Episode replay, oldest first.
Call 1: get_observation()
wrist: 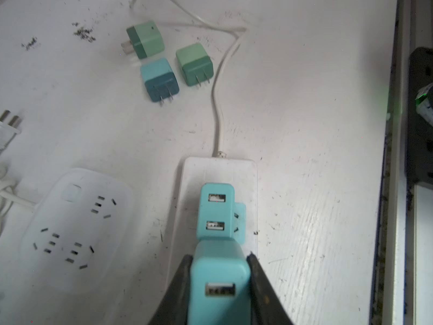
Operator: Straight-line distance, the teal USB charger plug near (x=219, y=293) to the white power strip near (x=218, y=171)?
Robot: The direct distance between the teal USB charger plug near (x=219, y=293) and the white power strip near (x=218, y=171) works out to 11.9 centimetres.
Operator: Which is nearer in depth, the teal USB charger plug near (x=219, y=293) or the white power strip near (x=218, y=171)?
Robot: Measured from the camera, the closer of the teal USB charger plug near (x=219, y=293) and the white power strip near (x=218, y=171) is the teal USB charger plug.
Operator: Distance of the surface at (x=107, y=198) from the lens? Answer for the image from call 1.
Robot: The scene depth at the surface at (x=107, y=198) is 18.4 centimetres.
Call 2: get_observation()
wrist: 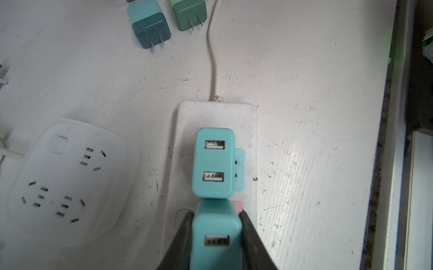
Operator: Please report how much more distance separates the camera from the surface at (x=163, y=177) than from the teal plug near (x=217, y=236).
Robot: Subtracting the depth of the teal plug near (x=217, y=236) from that of the surface at (x=163, y=177) gives 8.9 centimetres.
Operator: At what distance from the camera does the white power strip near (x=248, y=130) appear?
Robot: The estimated depth of the white power strip near (x=248, y=130) from the camera is 14.3 centimetres.
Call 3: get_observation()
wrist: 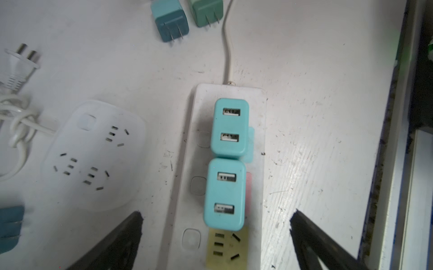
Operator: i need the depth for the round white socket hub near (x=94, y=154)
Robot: The distance between the lens and the round white socket hub near (x=94, y=154) is 15.4 centimetres.
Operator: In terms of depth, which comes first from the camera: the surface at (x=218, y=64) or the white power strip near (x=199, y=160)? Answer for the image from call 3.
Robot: Of the surface at (x=218, y=64) and the white power strip near (x=199, y=160), nearest the camera position is the white power strip near (x=199, y=160).
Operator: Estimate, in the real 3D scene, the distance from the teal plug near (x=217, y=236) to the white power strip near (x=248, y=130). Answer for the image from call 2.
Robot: Measured in 3D, the distance from the teal plug near (x=217, y=236) to the white power strip near (x=248, y=130) is 8.9 centimetres.
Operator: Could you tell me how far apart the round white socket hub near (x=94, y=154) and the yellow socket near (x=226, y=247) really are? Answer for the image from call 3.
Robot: The distance separating the round white socket hub near (x=94, y=154) and the yellow socket near (x=226, y=247) is roughly 15.2 centimetres.
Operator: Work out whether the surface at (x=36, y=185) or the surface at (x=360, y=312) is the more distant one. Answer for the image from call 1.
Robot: Of the surface at (x=36, y=185) and the surface at (x=360, y=312), the one sitting further away is the surface at (x=36, y=185).
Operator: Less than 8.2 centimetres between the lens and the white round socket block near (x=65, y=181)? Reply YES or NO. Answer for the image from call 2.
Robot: NO
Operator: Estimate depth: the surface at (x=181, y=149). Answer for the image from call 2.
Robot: Seen from the camera, the surface at (x=181, y=149) lies at a depth of 14.1 centimetres.
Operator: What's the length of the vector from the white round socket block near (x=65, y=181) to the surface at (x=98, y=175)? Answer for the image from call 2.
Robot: The distance separating the white round socket block near (x=65, y=181) and the surface at (x=98, y=175) is roughly 3.0 centimetres.
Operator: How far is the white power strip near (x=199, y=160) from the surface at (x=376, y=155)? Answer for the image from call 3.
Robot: The straight-line distance between the white power strip near (x=199, y=160) and the surface at (x=376, y=155) is 19.8 centimetres.
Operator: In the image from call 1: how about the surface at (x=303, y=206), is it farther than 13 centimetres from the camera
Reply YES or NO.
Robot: YES
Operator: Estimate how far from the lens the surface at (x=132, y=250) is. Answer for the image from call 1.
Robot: The estimated depth of the surface at (x=132, y=250) from the camera is 19.4 centimetres.
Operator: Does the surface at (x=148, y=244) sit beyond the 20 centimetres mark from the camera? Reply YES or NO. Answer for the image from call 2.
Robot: NO
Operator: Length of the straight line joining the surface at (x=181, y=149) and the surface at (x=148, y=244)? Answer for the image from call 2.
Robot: The straight-line distance between the surface at (x=181, y=149) and the surface at (x=148, y=244) is 9.6 centimetres.
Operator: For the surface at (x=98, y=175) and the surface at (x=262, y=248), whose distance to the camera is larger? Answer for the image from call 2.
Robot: Looking at the surface at (x=98, y=175) and the surface at (x=262, y=248), the one further back is the surface at (x=98, y=175).
